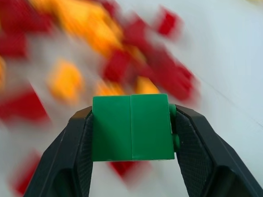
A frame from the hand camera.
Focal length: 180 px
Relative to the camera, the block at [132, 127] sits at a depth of 8.6 centimetres.
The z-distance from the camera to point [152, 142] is 8.3 centimetres.
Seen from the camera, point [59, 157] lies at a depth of 6.0 centimetres.
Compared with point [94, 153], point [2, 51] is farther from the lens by 9.2 centimetres.
